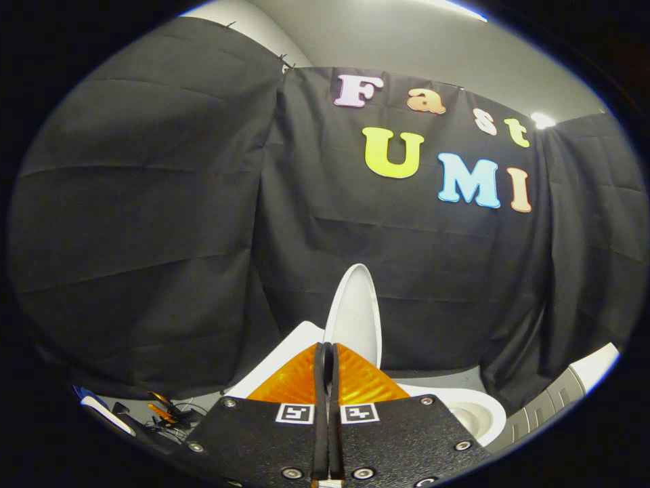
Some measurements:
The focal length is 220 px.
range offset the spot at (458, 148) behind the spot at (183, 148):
38.0 centimeters
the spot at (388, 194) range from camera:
103.2 centimeters
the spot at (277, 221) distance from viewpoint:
100.9 centimeters
